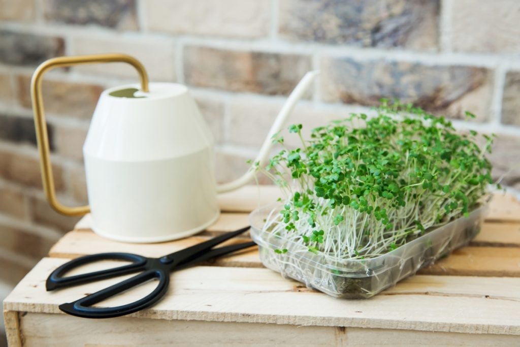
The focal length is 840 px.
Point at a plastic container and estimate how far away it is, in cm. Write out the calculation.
Pixel: (359, 269)
Edges: (263, 263), (478, 232)
Span in pixels = √((478 − 263)² + (263 − 232)²) = 217 px
Real span ≈ 18.9 cm
Distance from the camera = focal length × real span ÷ span in pixels = 840 × 18.9 ÷ 217 = 73.2 cm
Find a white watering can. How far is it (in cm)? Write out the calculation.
Pixel: (147, 157)
Edges: (37, 134), (251, 178)
Span in pixels = √((251 − 37)² + (178 − 134)²) = 218 px
Real span ≈ 21.1 cm
Distance from the camera = focal length × real span ÷ span in pixels = 840 × 21.1 ÷ 218 = 81.3 cm
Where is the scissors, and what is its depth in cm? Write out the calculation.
Pixel: (135, 265)
Edges: (48, 290), (253, 242)
Span in pixels = √((253 − 48)² + (290 − 242)²) = 211 px
Real span ≈ 18.8 cm
Distance from the camera = focal length × real span ÷ span in pixels = 840 × 18.8 ÷ 211 = 74.8 cm
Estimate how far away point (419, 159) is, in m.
0.764
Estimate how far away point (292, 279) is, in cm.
76.0
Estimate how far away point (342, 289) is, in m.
0.716
